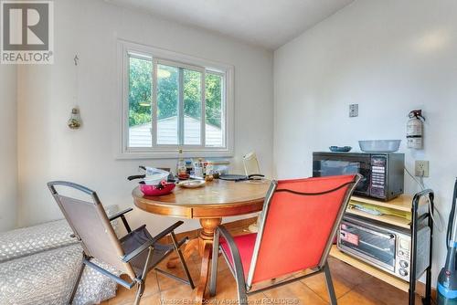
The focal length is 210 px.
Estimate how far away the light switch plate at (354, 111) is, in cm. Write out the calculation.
Edge pixels: (353, 103), (353, 117)
Actual size ≈ 13.7 cm
Apparent size = 117 − 103 = 14 px
Depth = focal length × actual size ÷ apparent size = 210 × 13.7 ÷ 14 = 205.5 cm
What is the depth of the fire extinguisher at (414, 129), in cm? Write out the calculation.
Edge pixels: (417, 109), (414, 149)
Actual size ≈ 30.6 cm
Apparent size = √((417 − 414)² + (149 − 109)²) = 40 px
Depth = focal length × actual size ÷ apparent size = 210 × 30.6 ÷ 40 = 160.7 cm
